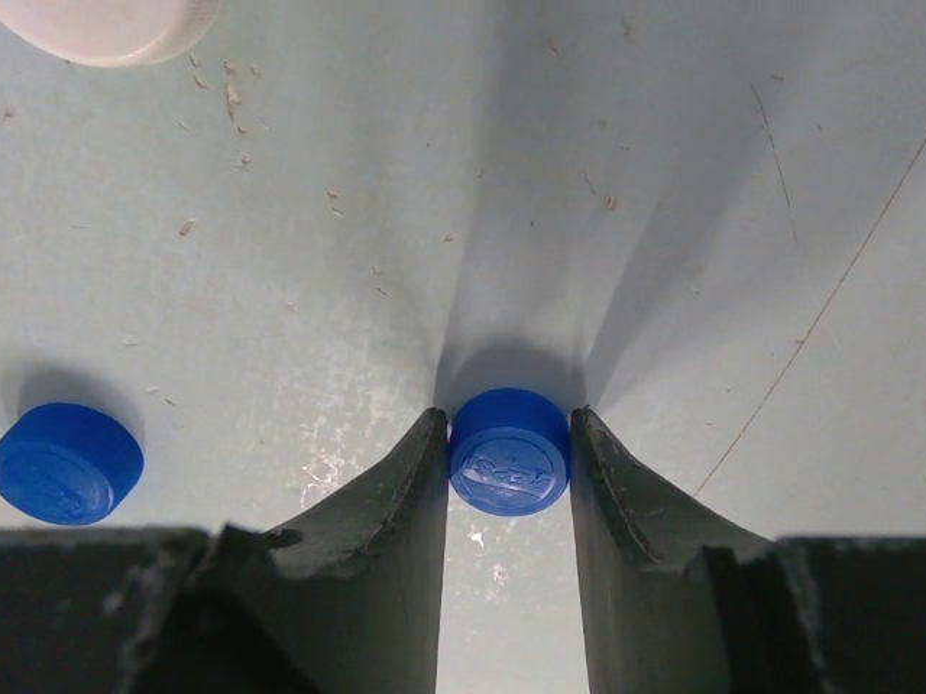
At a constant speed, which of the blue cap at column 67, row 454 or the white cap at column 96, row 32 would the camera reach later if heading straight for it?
the blue cap
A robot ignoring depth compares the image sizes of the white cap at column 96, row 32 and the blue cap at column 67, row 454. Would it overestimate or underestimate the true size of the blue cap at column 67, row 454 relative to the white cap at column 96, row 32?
underestimate
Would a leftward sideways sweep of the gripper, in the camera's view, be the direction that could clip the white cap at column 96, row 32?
yes
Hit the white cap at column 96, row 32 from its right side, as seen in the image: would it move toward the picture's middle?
no
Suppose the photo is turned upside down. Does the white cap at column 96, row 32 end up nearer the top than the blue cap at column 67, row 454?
no
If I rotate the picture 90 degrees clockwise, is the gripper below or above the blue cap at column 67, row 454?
below
